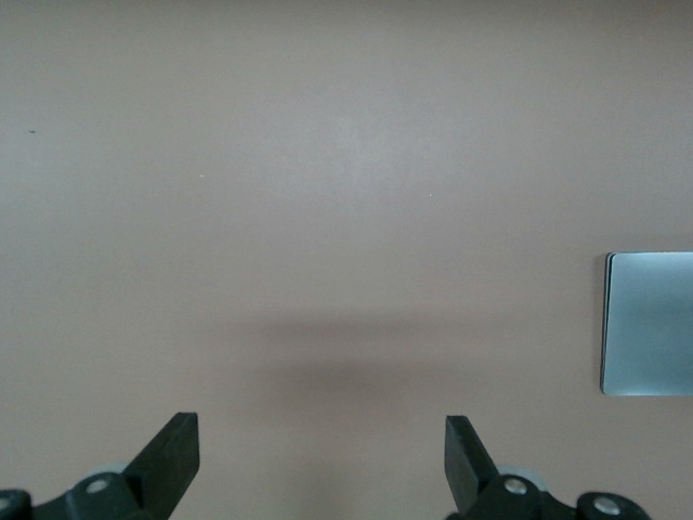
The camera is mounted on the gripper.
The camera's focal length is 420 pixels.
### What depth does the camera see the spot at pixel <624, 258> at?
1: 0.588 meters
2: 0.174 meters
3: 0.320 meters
1

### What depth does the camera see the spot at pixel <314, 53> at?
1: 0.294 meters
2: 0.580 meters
2

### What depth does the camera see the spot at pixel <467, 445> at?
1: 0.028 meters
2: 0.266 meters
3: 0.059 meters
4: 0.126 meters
4

